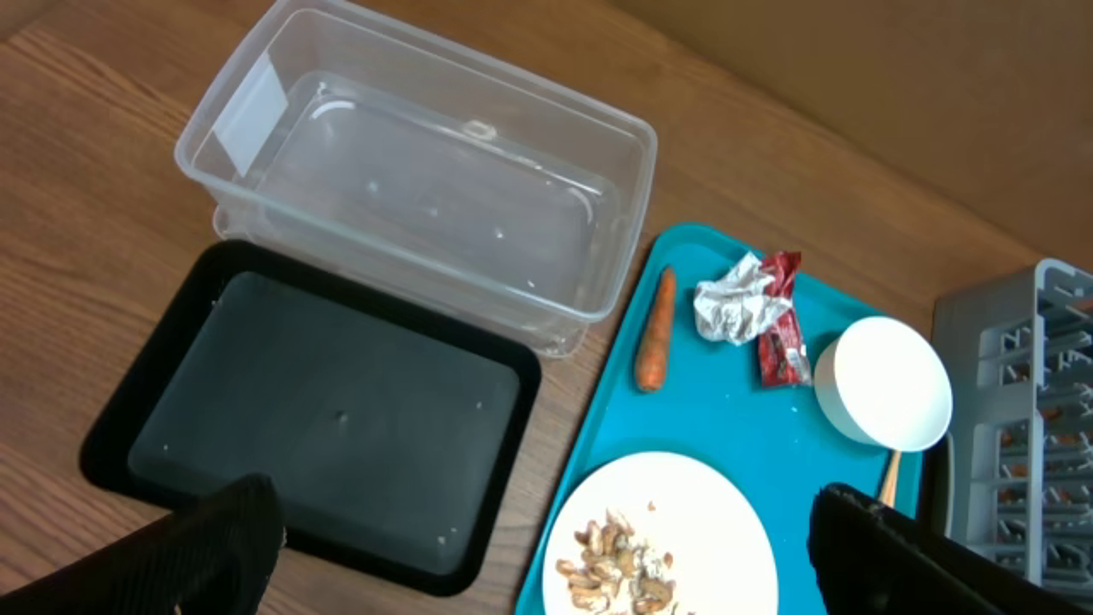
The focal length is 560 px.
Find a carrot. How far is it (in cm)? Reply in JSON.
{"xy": [651, 368], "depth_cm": 46.9}
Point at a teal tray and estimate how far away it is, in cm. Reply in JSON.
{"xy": [757, 433], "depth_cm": 49.7}
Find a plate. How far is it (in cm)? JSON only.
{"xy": [701, 523], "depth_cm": 45.2}
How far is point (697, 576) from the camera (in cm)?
43.7
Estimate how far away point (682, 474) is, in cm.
45.9
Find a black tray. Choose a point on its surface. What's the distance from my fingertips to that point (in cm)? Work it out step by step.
Where the fingertips would meet: at (543, 506), depth ≈ 9.5 cm
Black tray: at (309, 383), depth ≈ 42.5 cm
Ahead = object depth − fingertip depth = 42.5 − 9.5 = 33.0 cm
Right of the fingertips ≈ -18.3 cm
Down from the fingertips ≈ 2.3 cm
Straight-line distance = √(ahead² + right² + down²) = √(33.0² + (-18.3)² + 2.3²) = 37.8 cm
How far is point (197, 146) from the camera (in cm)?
38.6
